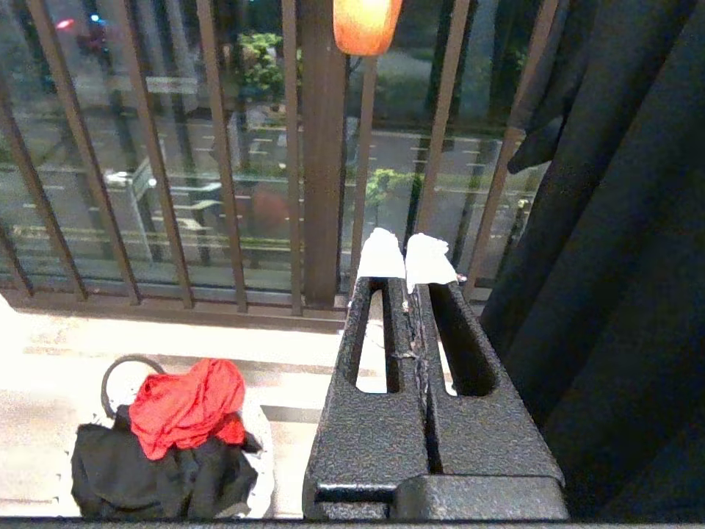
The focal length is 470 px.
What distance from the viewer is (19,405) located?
1.284 m

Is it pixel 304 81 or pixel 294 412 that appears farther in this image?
pixel 294 412

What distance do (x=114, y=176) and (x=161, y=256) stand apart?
21.9cm

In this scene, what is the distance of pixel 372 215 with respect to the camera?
99.3 centimetres

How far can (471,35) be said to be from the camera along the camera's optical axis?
0.738m

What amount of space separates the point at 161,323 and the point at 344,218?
0.549 m

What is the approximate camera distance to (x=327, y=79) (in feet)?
2.621

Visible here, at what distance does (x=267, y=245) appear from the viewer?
1078mm

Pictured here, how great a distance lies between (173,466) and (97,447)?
0.517 feet

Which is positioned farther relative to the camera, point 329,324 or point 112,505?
point 329,324

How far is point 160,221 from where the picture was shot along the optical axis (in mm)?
1056

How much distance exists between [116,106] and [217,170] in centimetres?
20.8

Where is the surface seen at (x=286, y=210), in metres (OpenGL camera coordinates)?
(-0.143, 0.116, -1.015)

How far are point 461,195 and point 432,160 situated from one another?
10.2cm

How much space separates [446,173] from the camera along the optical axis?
90.6cm

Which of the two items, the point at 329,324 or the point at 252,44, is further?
the point at 329,324

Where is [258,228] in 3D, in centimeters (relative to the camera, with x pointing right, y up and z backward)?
(-20.8, 8.1, -104.3)

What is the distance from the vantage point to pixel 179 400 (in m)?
0.885

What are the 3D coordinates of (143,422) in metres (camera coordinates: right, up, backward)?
(-0.383, -0.287, -0.866)

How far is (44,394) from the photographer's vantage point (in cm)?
129.7

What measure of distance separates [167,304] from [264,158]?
48.7cm
